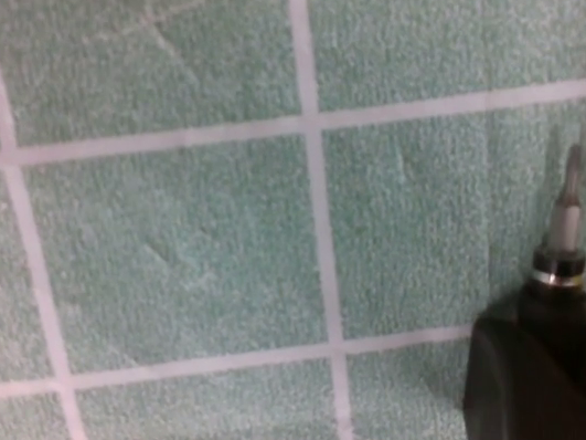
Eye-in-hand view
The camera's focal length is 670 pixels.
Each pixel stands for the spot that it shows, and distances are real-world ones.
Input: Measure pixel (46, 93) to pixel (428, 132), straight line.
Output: about 62mm
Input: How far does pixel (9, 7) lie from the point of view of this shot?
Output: about 105mm
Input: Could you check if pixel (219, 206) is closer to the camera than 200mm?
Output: yes
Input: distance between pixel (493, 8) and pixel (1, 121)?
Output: about 80mm
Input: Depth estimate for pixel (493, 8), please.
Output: about 107mm
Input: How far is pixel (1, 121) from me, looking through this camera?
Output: about 109mm
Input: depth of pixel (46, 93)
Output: about 108mm
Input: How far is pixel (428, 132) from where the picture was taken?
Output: about 112mm
